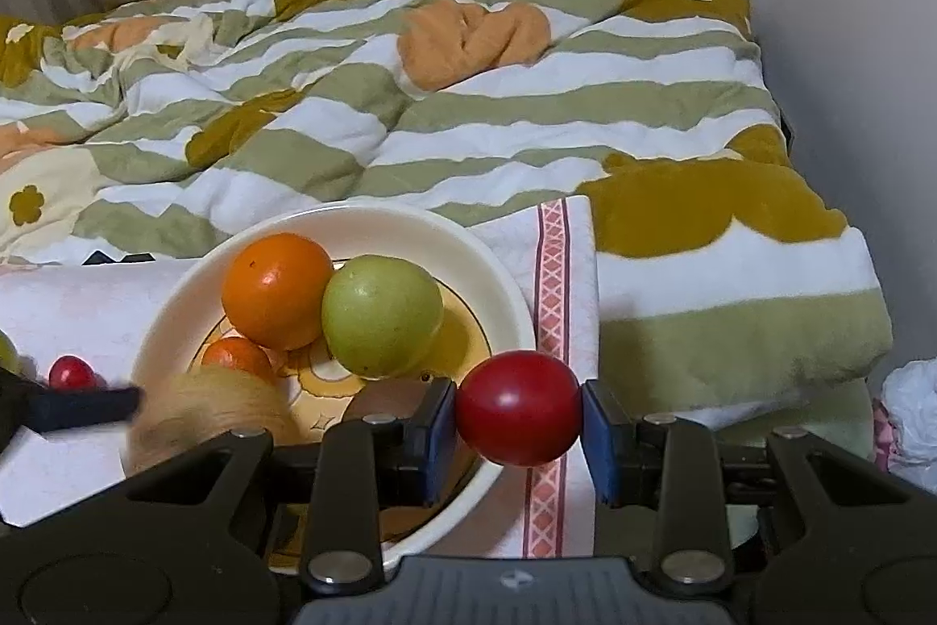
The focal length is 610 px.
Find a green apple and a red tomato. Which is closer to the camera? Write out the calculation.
Green apple: pixel (383, 305), depth: about 25.1 cm
Red tomato: pixel (521, 400), depth: about 13.0 cm
Comparison: 13.0 < 25.1
Closer to the camera: red tomato
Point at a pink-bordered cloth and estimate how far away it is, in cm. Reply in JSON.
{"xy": [92, 312], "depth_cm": 32.4}
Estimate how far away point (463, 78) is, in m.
0.797
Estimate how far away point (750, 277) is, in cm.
41.5
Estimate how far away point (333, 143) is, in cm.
68.0
